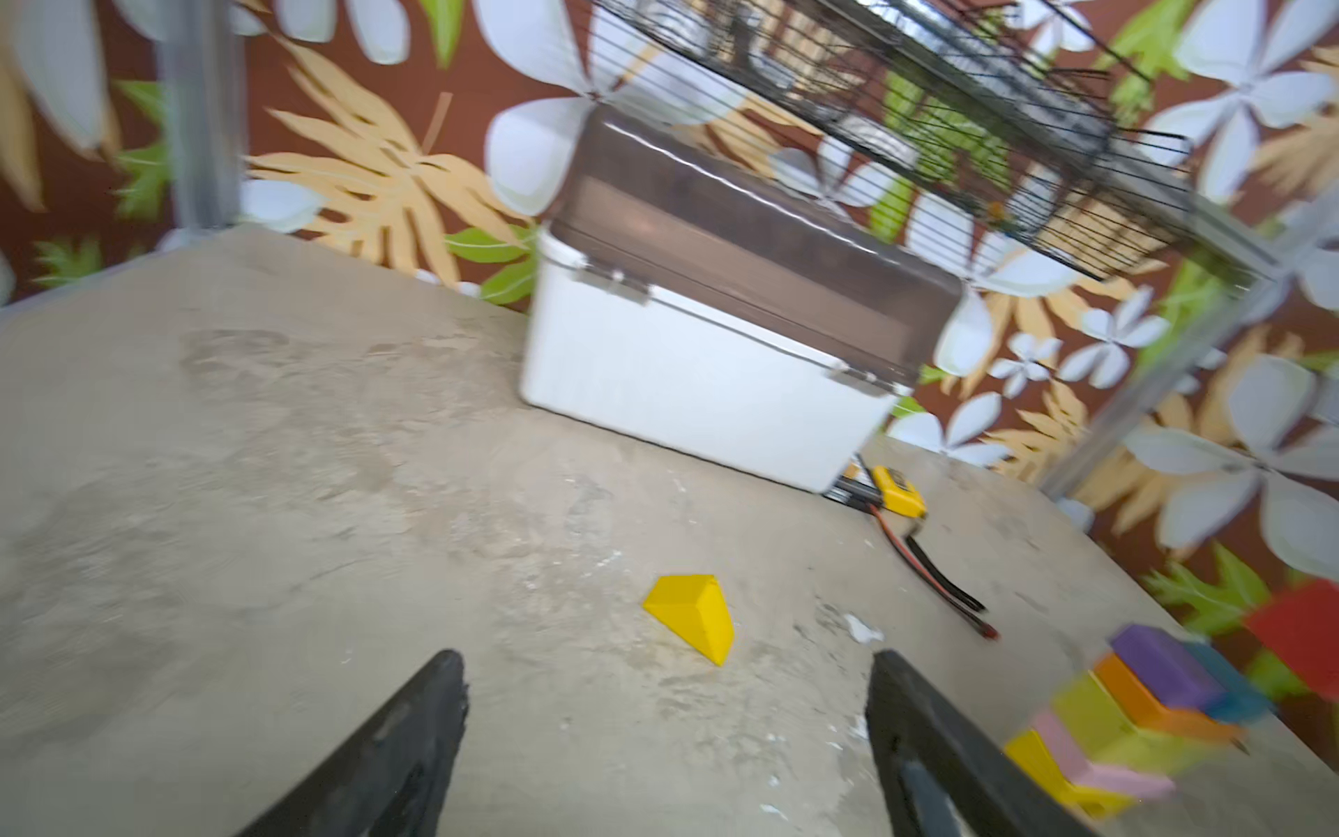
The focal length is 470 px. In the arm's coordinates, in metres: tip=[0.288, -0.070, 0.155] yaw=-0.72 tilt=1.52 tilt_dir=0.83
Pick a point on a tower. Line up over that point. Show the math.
Tower: pixel (1130, 711)
Where the gripper would land: below the picture
Offset right in the picture ~ 0.255 m
Offset up in the picture ~ 0.068 m
Picture right, in the arm's axes = (cos(yaw), sin(yaw)) = (cos(-0.72), sin(-0.72)) = (0.752, -0.659)
Picture up, in the arm's axes = (-sin(yaw), cos(yaw)) = (0.659, 0.752)
Move = offset right * picture right + offset up * picture up = 0.255 * (0.752, -0.659) + 0.068 * (0.659, 0.752) = (0.237, -0.117) m
Target = tip + move = (0.288, -0.070) + (0.237, -0.117) = (0.525, -0.187) m
Distance to move = sqrt(0.237**2 + (-0.117)**2) = 0.264 m
Already lined up (within 0.02 m)? 0.264 >= 0.02, so no
